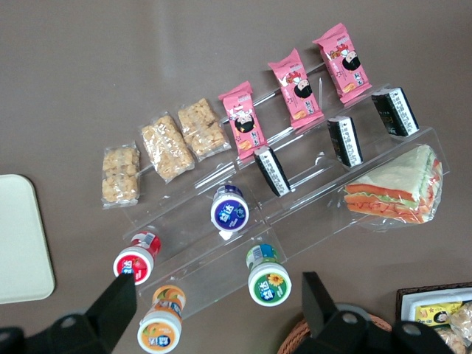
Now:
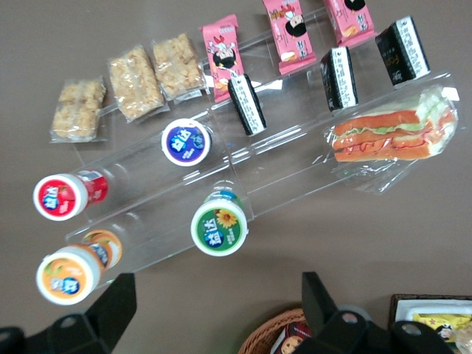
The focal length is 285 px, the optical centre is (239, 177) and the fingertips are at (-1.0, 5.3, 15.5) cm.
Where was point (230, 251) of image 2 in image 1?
[280, 301]
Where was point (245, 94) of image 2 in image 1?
[271, 166]
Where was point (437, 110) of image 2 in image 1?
[426, 184]
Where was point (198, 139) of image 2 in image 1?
[239, 210]
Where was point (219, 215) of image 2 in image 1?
[270, 278]
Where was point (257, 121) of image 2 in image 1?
[282, 185]
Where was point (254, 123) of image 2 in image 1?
[280, 187]
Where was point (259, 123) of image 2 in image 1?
[285, 187]
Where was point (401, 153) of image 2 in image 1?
[402, 216]
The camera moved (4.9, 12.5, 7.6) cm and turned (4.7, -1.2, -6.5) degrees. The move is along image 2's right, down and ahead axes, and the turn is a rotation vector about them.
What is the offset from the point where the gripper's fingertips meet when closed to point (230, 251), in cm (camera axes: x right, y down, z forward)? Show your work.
Same point in image 1: (280, 301)
Lens distortion: small
Corrected for the turn = (280, 301) rotated by (-4.7, 1.2, 6.5) degrees = (272, 335)
Disparity in y = 335 − 251 = 84 px
Pixels from centre = 335 − 177 = 158 px
Depth = (focal length × move down − pixels from centre × move ahead) / disparity = (285 × 12.5 − 158 × 7.6) / 84 = (3562.5 − 1200.8) / 84 = 2361.7 / 84 = 28.1 cm
Right of the camera = (x − centre x) × depth / focal length = (230 − 239) × 28.1 / 285 = -0.9 cm
Down from the camera = (y − centre y) × depth / focal length = (251 − 177) × 28.1 / 285 = 7.3 cm
From the fingertips = (right, down, depth) − fingertips = (-0.9, 7.3, 28.1) − (-1.0, 5.3, 15.5) = (0.1, 2.0, 12.6) cm
Would the fingertips close on that exact spot? no
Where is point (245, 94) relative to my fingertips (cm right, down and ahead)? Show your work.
Same point in image 1: (271, 166)
Lens distortion: small
Corrected for the turn = (271, 166) rotated by (-4.7, 1.2, 6.5) degrees = (277, 193)
Disparity in y = 193 − 94 = 99 px
Pixels from centre = 193 − 177 = 16 px
Depth = (focal length × move down − pixels from centre × move ahead) / disparity = (285 × 12.5 − 16 × 7.6) / 99 = (3562.5 − 121.6) / 99 = 3440.9 / 99 = 34.8 cm
Right of the camera = (x − centre x) × depth / focal length = (245 − 239) × 34.8 / 285 = 0.7 cm
Down from the camera = (y − centre y) × depth / focal length = (94 − 177) × 34.8 / 285 = -10.1 cm
From the fingertips = (right, down, depth) − fingertips = (0.7, -10.1, 34.8) − (-1.0, 5.3, 15.5) = (1.7, -15.4, 19.3) cm
Would the fingertips close on that exact spot? no
